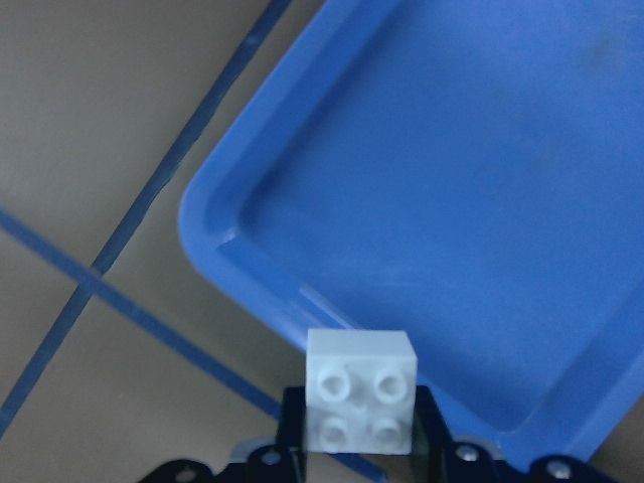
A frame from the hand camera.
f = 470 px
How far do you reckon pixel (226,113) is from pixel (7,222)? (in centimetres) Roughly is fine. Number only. 14
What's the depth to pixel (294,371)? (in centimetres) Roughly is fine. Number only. 28
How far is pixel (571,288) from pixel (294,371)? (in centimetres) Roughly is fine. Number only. 17
